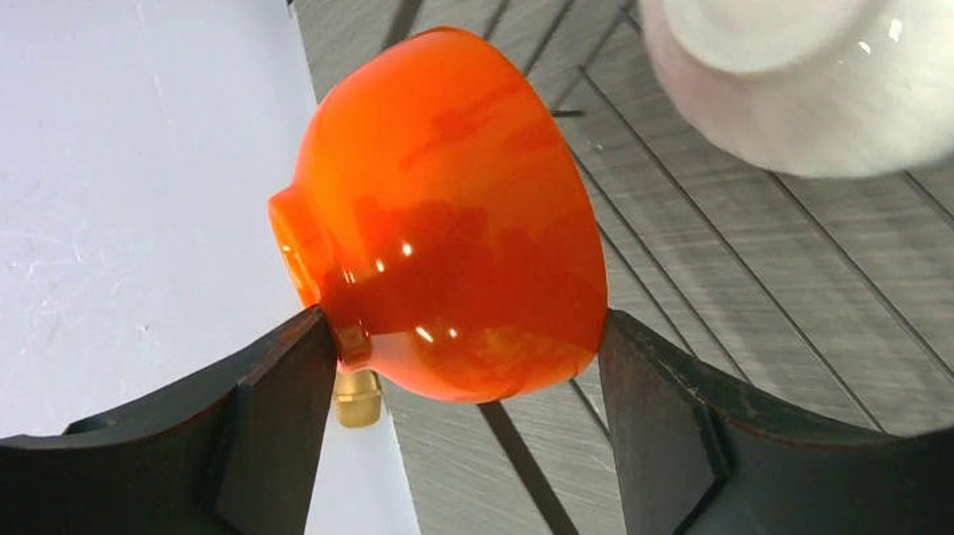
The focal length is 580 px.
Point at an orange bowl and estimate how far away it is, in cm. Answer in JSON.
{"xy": [435, 225], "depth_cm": 11.9}
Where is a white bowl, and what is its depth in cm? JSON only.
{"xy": [842, 37], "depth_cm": 12.1}
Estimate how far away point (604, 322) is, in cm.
13.5
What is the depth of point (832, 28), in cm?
12.2
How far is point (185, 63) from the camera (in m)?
0.501
